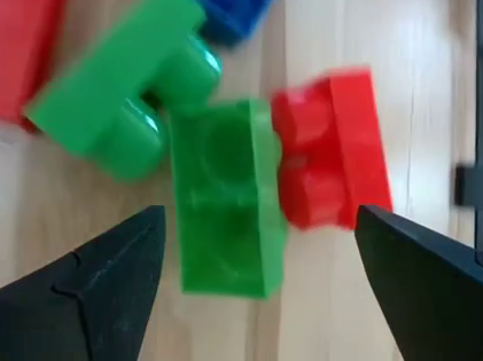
Gripper needs to line up with the green brick at (232, 222). Right or left?
left
Advancing 0.02 metres: do the gripper fingertips stop short of the green brick at (232, 222)?
No
